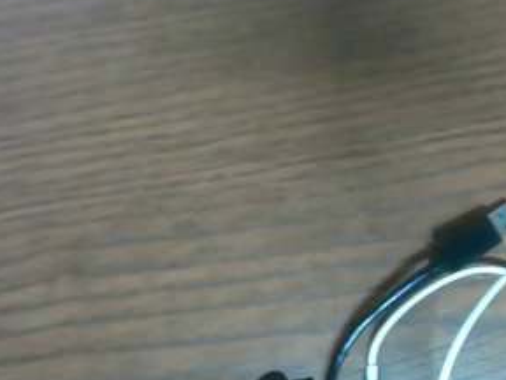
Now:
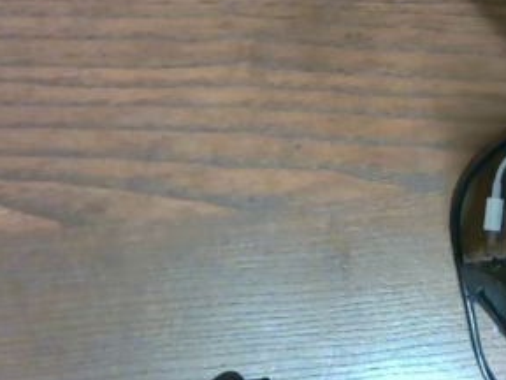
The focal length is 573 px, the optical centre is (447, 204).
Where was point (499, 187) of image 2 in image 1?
[375, 370]
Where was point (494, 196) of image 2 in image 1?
out of view
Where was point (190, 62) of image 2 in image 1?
[5, 287]
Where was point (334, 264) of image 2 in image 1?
out of view
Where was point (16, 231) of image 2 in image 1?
out of view
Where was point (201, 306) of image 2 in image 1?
out of view
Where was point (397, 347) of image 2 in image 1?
out of view
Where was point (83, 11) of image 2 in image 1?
out of view
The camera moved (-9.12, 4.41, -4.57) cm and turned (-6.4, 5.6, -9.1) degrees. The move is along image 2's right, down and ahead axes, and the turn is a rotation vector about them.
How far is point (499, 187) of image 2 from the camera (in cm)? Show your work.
Match in image 1: (375, 370)
Lens distortion: small
Corrected for the turn = (375, 370) rotated by (6.4, -5.6, 9.1) degrees = (300, 288)
Disparity in x = 300 − 499 = -199 px
Pixels from centre = 300 − 447 = -147 px
Depth = (focal length × move right − pixels from centre × move ahead) ÷ disparity = (573 × (-9.12) − (-147) × (-4.57)) ÷ (-199) = (-5225.76 − 671.79) ÷ (-199) = -5897.55 ÷ (-199) = 29.6 cm
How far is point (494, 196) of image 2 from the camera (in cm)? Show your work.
Match in image 1: out of view, so can't triangulate
Depth ≈ 29.4 cm
